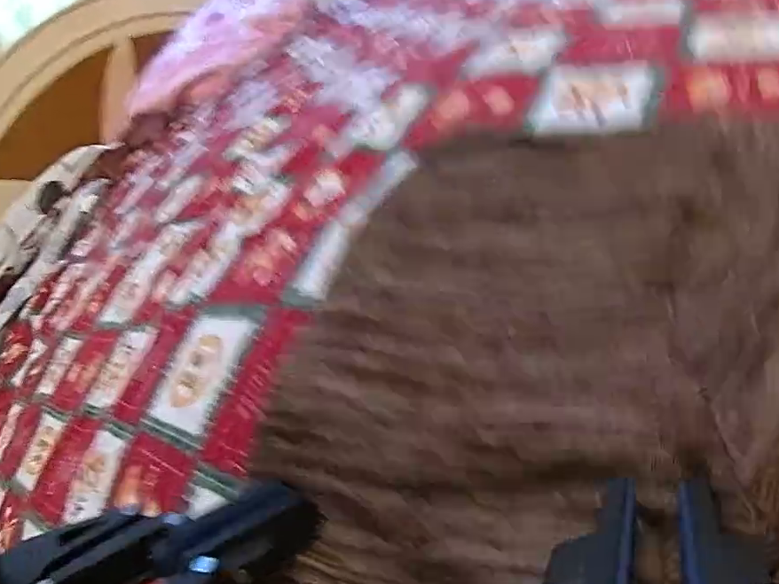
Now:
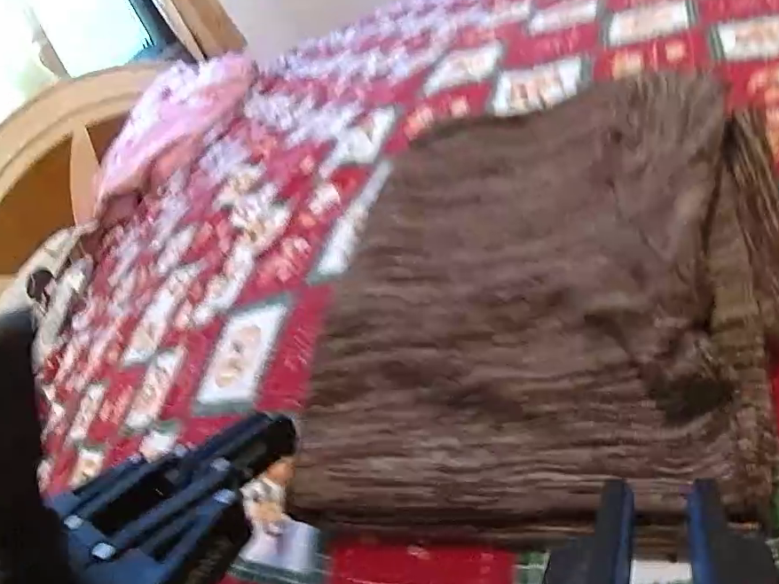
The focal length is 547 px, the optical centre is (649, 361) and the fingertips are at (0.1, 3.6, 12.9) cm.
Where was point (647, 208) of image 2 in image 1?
[718, 348]
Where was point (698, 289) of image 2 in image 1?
[778, 527]
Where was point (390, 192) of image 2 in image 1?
[384, 220]
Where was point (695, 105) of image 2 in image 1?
out of view
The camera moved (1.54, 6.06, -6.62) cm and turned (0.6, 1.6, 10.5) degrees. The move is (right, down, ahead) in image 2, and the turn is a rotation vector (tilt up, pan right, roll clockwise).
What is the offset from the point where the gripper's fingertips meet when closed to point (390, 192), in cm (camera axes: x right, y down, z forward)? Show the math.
In image 1: (384, 220)
Lens distortion: too large to triangulate
Depth by eye ≈ 26.5 cm
Right of the camera ≈ -14.1 cm
Down from the camera ≈ -9.3 cm
From the fingertips = (right, down, depth) - fingertips = (-14.1, -9.3, 26.5) - (0.1, 3.6, 12.9) = (-14.2, -12.9, 13.6) cm
Between the fingers? no
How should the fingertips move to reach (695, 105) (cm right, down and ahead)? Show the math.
In image 1: out of view, so can't triangulate
Depth by eye ≈ 25.2 cm
Right of the camera ≈ 2.3 cm
Down from the camera ≈ -12.8 cm
From the fingertips = (right, down, depth) - fingertips = (2.3, -12.8, 25.2) - (0.1, 3.6, 12.9) = (2.2, -16.4, 12.3) cm
Between the fingers? no
